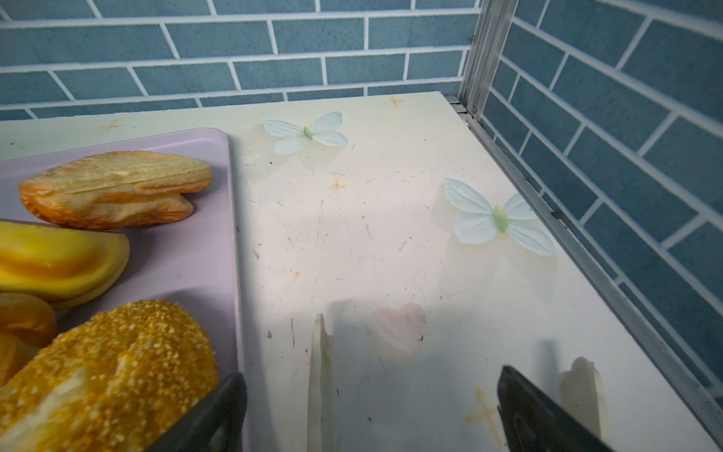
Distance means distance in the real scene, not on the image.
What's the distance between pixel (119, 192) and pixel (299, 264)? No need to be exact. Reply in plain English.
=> Looks like 12 cm.
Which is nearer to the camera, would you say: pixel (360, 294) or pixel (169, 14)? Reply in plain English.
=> Pretty sure it's pixel (360, 294).
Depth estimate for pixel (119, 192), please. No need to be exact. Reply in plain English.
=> Roughly 16 cm from the viewpoint.
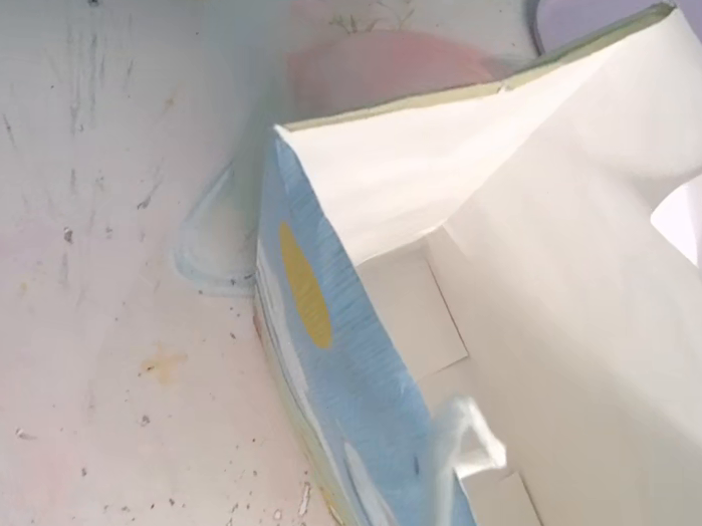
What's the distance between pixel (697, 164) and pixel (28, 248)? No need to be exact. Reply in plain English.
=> Looks like 35 cm.
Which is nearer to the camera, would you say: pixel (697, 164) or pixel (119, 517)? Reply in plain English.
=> Pretty sure it's pixel (697, 164).
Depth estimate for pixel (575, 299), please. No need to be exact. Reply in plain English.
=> Roughly 27 cm from the viewpoint.
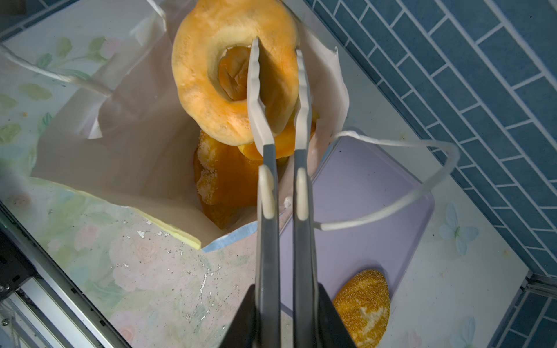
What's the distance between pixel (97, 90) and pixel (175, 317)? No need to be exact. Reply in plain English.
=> Looks like 37 cm.
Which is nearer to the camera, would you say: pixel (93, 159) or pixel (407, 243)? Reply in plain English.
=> Pretty sure it's pixel (93, 159).
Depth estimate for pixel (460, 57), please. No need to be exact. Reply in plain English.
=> Roughly 34 cm from the viewpoint.
